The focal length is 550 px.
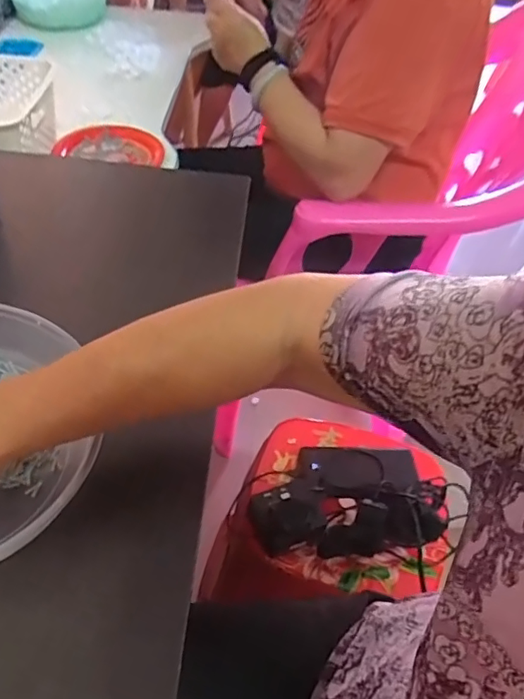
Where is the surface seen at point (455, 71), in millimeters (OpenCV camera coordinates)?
(335, -482, 1174)

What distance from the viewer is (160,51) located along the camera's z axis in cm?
116.8

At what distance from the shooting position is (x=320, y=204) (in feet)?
3.049

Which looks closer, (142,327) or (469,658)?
(469,658)

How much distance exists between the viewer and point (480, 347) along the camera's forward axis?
0.251 m

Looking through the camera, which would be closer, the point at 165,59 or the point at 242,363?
the point at 242,363

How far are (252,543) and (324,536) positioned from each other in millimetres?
95

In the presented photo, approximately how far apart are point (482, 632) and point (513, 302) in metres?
0.137

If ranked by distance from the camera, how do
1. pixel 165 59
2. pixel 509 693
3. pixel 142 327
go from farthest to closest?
1. pixel 165 59
2. pixel 142 327
3. pixel 509 693

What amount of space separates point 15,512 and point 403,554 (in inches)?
20.82

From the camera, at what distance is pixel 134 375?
1.064 feet

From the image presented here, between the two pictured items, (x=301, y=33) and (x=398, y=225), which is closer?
(x=398, y=225)

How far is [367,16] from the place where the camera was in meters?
0.887

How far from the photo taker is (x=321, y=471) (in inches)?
29.02

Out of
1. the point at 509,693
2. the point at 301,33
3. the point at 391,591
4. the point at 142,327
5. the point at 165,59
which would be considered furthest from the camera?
the point at 165,59

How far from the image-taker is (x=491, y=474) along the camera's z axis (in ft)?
0.831

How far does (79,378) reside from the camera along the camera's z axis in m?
0.314

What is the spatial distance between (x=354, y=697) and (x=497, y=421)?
0.225 metres

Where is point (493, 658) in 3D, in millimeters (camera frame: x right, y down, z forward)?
(95, 129, 228)

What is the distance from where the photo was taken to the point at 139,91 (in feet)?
3.809

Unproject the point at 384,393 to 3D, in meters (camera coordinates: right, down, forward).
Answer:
(0.059, 0.026, 0.289)

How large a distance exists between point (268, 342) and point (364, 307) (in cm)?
6.0

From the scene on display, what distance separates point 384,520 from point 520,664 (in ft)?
1.527
